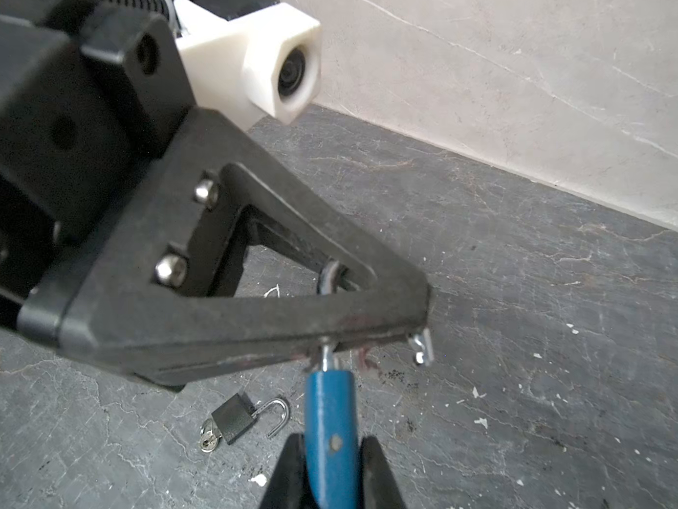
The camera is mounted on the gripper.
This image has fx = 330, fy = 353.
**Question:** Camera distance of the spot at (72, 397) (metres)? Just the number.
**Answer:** 0.328

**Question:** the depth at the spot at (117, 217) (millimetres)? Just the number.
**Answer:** 73

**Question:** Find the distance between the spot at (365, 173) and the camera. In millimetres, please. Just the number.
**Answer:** 546

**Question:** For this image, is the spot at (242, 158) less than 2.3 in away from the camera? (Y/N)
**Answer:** N.

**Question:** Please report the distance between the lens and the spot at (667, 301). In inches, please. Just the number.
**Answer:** 14.0

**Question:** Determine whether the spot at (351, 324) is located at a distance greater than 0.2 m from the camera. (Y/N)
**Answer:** N.

